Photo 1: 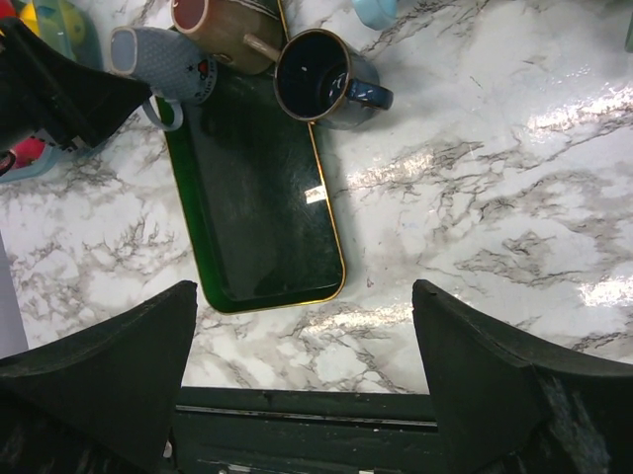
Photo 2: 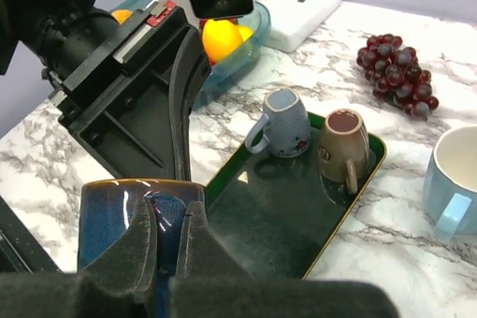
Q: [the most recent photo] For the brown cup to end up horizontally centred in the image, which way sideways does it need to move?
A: left
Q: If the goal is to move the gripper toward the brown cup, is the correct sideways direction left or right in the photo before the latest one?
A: left
